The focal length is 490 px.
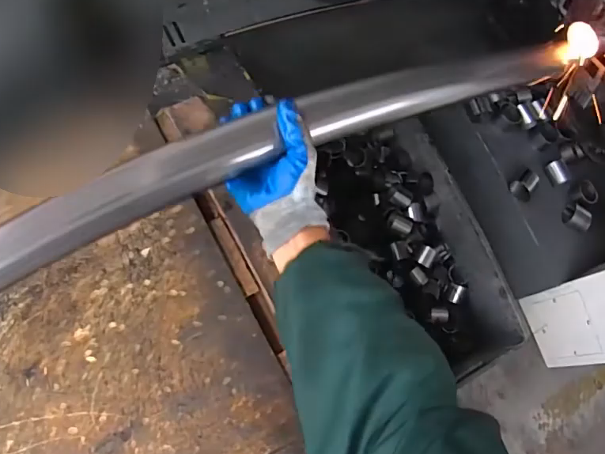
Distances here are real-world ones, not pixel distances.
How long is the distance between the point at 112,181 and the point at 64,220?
5.7cm

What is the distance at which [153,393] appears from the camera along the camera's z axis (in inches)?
20.11

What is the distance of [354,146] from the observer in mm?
1385

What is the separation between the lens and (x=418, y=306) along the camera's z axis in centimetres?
129.0

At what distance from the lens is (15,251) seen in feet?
1.29

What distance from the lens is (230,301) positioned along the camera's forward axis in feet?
1.82

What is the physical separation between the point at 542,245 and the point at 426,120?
445 millimetres

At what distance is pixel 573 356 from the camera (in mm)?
1032

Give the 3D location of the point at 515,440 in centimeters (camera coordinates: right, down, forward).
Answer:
(64.8, 60.7, 125.3)

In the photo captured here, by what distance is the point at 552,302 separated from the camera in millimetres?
1068

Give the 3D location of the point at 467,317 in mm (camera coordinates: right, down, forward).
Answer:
(465, 240, 1297)

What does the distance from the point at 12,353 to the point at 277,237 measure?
1.134 ft

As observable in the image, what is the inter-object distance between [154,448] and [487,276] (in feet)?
3.23

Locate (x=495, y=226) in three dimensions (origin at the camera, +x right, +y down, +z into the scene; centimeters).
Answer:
(47.5, -1.6, 114.2)

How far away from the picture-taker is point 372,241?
129.0cm

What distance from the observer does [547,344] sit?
1.12m

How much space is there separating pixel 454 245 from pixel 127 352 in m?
1.01
